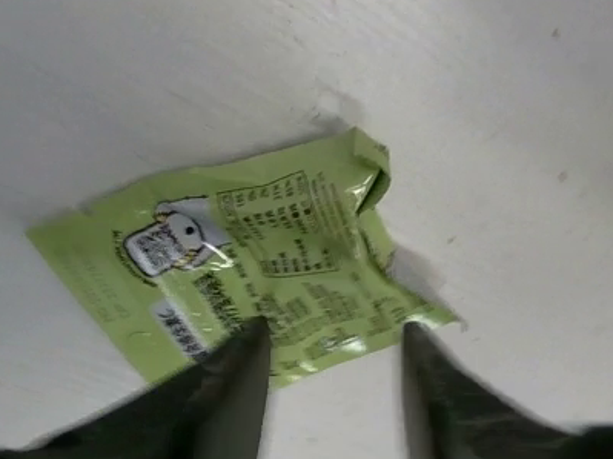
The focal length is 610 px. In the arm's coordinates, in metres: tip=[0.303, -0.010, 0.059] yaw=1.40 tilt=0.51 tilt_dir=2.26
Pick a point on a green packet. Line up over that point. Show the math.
Green packet: pixel (277, 235)
Where the gripper would land: (302, 276)
Offset right in the image ≈ -0.006 m
Offset up in the image ≈ 0.012 m
Image right, in the arm's axes = (cos(yaw), sin(yaw)) = (cos(1.40), sin(1.40)) = (0.170, 0.985)
Image up, in the arm's axes = (-sin(yaw), cos(yaw)) = (-0.985, 0.170)
Move = offset right * image right + offset up * image up = -0.006 * (0.170, 0.985) + 0.012 * (-0.985, 0.170) = (-0.013, -0.004) m
Target = tip + move = (0.303, -0.010) + (-0.013, -0.004) = (0.290, -0.014) m
Length of the move = sqrt((-0.013)^2 + (-0.004)^2) = 0.014 m
Lined up before moving (within 0.02 m)? 0.014 < 0.02, so yes
